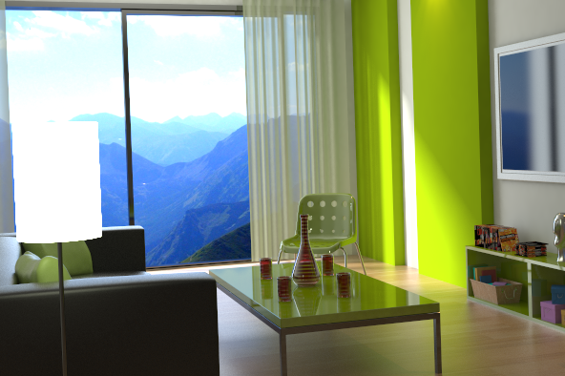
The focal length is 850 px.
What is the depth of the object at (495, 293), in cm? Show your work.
Edge pixels: (472, 290), (521, 290)
Real size: about 34.1 cm
Size in the image = 521 - 472 = 49 px
Distance from the camera = focal length * real size / size in the image = 850 * 34.1 / 49 = 591.5 cm
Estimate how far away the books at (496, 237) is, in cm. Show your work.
Edge pixels: (474, 234), (518, 241)
Real size: about 30.3 cm
Size in the image = sqrt((518 - 474)^2 + (241 - 234)^2) = 45 px
Distance from the camera = focal length * real size / size in the image = 850 * 30.3 / 45 = 572.3 cm
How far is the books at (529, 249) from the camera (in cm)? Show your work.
Edge pixels: (515, 248), (547, 248)
Real size: about 20.3 cm
Size in the image = 547 - 515 = 32 px
Distance from the camera = focal length * real size / size in the image = 850 * 20.3 / 32 = 539.2 cm
